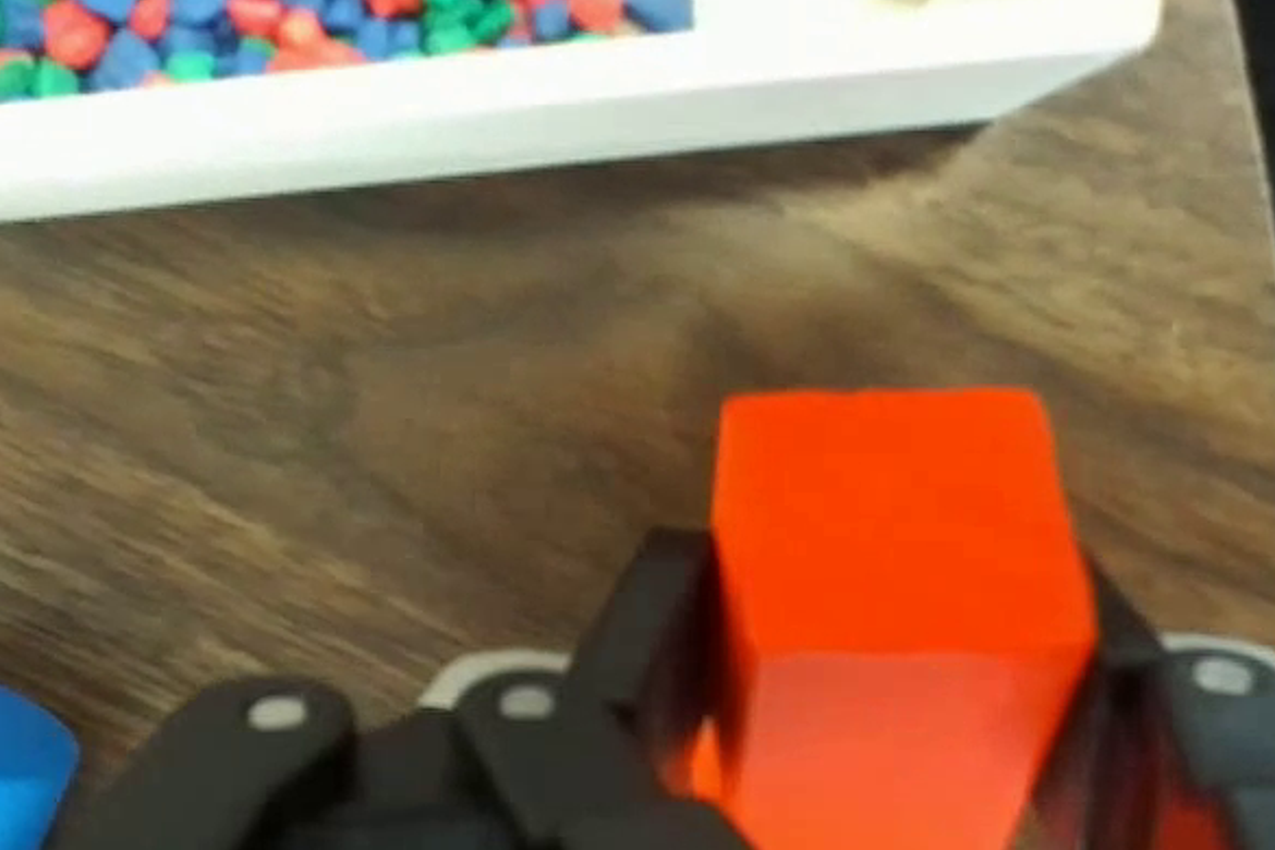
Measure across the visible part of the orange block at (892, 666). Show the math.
Actual size ≈ 3.1 cm
Endpoints: (720, 645), (1077, 689)
Apparent size = √((1077 - 720)² + (689 - 645)²) = 360 px
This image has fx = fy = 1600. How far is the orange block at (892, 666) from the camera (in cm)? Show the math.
Depth = focal length · actual size / apparent size = 1600 · 3.1 / 360 = 13.8 cm
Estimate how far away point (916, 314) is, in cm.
20.5
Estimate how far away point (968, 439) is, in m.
0.153
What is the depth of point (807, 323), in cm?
20.6
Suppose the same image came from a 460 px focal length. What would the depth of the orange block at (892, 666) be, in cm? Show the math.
Depth = focal length · actual size / apparent size = 460 · 3.1 / 360 = 4.0 cm
